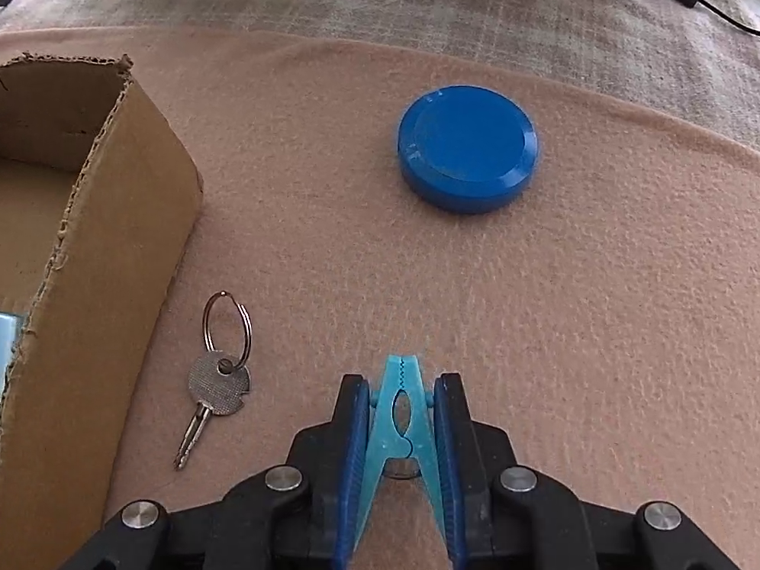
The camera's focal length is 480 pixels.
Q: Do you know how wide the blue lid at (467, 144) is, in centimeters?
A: My estimate is 4.9 cm.
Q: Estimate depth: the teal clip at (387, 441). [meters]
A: 0.110 m.
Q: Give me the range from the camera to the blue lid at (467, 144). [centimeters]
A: Its depth is about 15.9 cm.
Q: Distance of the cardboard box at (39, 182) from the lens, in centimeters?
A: 16.9 cm, roughly.
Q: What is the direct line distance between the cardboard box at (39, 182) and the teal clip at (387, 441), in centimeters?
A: 18.8 cm or so.
